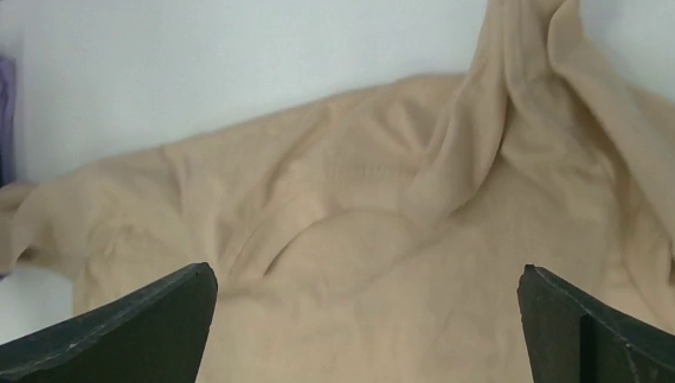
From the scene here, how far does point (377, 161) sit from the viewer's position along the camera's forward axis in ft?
1.131

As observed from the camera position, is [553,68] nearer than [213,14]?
Yes

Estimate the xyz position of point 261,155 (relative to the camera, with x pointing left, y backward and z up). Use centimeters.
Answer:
(5.7, -39.2, 2.6)

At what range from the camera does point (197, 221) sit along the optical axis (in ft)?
1.362

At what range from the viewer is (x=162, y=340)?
0.387 ft

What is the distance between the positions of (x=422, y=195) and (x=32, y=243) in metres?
0.400

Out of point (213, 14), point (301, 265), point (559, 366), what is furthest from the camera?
point (213, 14)

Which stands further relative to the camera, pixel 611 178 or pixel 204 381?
pixel 204 381

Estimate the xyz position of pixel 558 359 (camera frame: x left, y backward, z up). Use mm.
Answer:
(-49, -107, -37)

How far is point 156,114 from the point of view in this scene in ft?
1.485

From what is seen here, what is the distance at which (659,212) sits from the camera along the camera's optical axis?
258 millimetres

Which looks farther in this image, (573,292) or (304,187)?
(304,187)

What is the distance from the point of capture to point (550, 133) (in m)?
0.292

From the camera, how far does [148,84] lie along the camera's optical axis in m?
0.461

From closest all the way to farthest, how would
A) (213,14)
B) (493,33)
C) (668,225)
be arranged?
(668,225), (493,33), (213,14)

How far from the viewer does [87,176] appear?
1.578 ft

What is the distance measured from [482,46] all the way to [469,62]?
0.057ft

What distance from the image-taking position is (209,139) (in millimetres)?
419

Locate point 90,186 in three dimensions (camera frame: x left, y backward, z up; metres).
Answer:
(0.221, -0.478, 0.004)

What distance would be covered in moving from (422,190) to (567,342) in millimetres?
226

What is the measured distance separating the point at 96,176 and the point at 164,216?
8.9 centimetres

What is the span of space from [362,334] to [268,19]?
24.9 cm

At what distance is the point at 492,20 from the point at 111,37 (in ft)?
1.166
